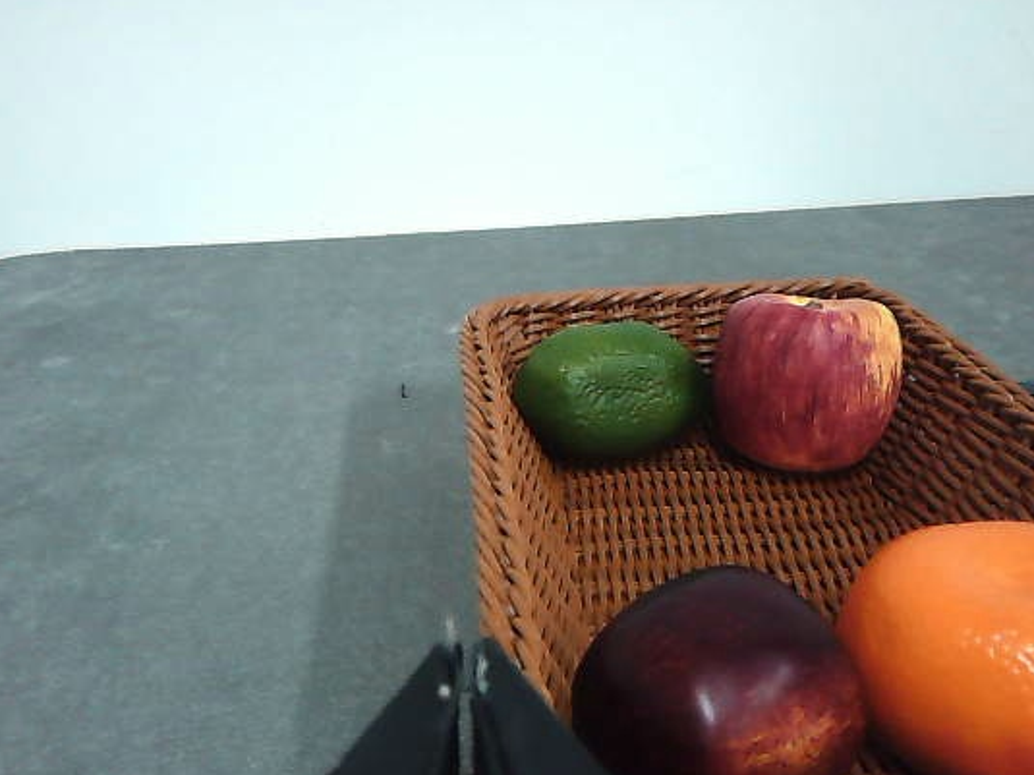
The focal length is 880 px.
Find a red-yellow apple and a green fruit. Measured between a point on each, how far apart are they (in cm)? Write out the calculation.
Red-yellow apple: pixel (808, 379), depth ~ 33.0 cm
Green fruit: pixel (607, 389), depth ~ 35.3 cm
Offset across the image ~ 7.2 cm
Depth offset = 35.3 - 33.0 = 2.3 cm
Straight-line distance = sqrt(offset across the image**2 + depth offset**2) = sqrt(7.2**2 + 2.3**2) = 7.6 cm
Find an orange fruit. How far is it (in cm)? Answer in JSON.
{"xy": [963, 652], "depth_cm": 20.8}
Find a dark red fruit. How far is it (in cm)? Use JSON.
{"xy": [721, 690], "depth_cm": 19.7}
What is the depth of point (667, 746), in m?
0.197
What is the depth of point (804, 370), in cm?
33.0
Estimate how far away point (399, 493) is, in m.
0.392
